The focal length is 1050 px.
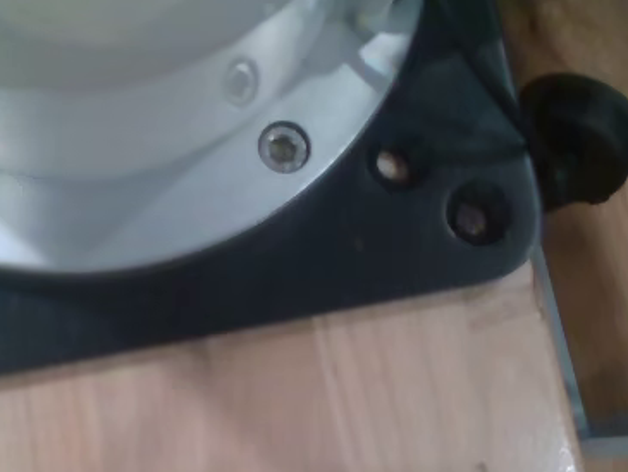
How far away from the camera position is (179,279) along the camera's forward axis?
0.536 ft

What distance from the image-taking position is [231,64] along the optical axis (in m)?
0.11

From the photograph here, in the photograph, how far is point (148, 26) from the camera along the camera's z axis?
3.69 inches

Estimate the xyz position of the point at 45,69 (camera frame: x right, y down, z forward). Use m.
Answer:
(-0.025, -0.015, 0.098)

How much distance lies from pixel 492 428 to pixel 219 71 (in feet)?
0.34

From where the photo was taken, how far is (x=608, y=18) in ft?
3.68

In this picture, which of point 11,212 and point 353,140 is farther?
point 353,140

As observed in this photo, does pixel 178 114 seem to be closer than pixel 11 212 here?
Yes

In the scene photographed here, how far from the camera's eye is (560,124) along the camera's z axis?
193mm

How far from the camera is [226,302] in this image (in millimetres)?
165

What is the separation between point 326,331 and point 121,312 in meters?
0.04

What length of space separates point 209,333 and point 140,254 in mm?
17

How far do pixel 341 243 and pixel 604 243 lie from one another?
0.94m

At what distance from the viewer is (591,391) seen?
1032 mm

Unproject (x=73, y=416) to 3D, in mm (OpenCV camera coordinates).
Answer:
(-41, 31, 177)

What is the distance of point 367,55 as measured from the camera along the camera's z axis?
167 mm

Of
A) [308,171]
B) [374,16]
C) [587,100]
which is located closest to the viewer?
[374,16]
